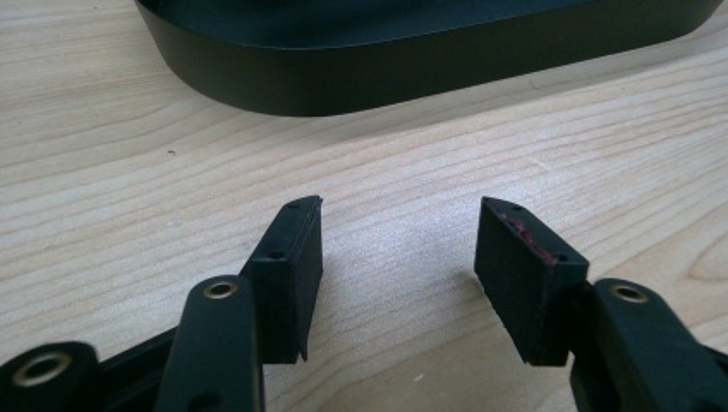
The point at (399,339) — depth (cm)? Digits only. 10.1
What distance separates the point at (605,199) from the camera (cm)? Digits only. 12.6
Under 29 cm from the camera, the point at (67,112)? yes
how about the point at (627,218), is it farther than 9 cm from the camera yes
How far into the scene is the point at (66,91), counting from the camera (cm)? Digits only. 14.8
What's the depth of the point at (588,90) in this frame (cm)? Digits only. 15.4
